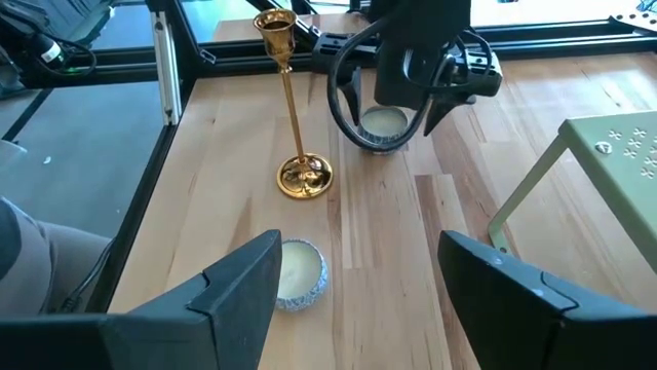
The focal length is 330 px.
Operator: Lateral offset, tool tip to the gold holder at (304, 175) in mm? No need to be exact.
Robot: Approximately 48mm left.
Operator: Would the hand remain short of the gold holder at (304, 175) following a 700mm forward move along its axis?
Robot: no
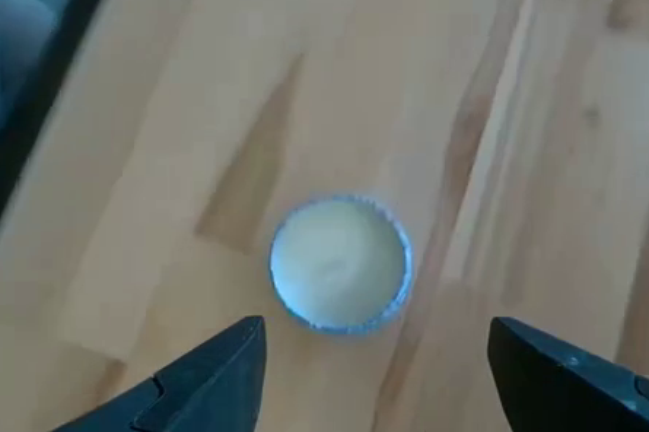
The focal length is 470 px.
Operator: Lateral offset, tool tip to the blue-patterned candle cup at (340, 259) in mm? No need to be exact.
Robot: Approximately 12mm left.
Operator: Would the hand remain short of the blue-patterned candle cup at (340, 259) following a 49mm forward move along its axis?
Robot: yes
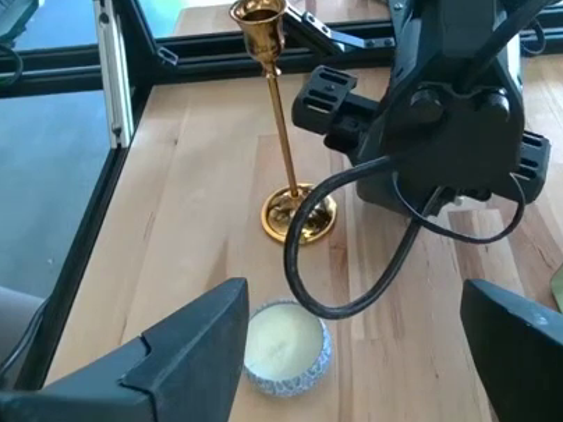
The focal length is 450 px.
Operator: Lateral offset, tool tip to the gold candlestick holder at (258, 10) in mm? No need to be exact.
Robot: Approximately 47mm left.
Operator: Would the hand remain short of the gold candlestick holder at (258, 10) following a 80mm forward move along its axis?
Robot: yes
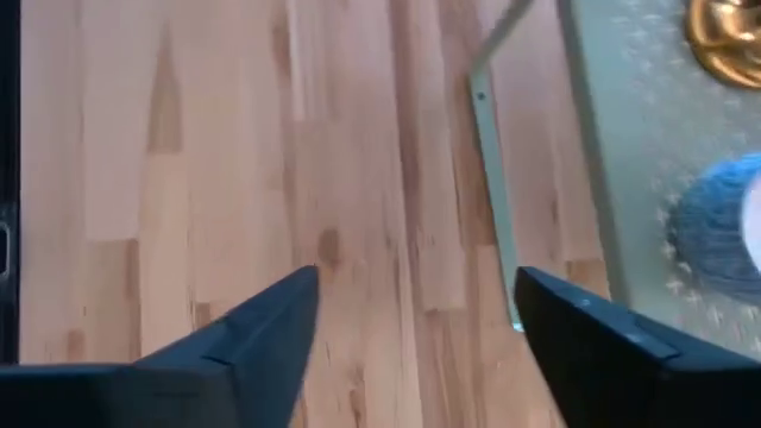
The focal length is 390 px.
Operator: Lateral offset, tool tip to the blue-patterned candle cup at (715, 224) in mm? No need to be exact.
Robot: Approximately 116mm right.
Operator: Would the hand remain short of the blue-patterned candle cup at (715, 224) following a 20mm forward move along its axis?
Robot: yes
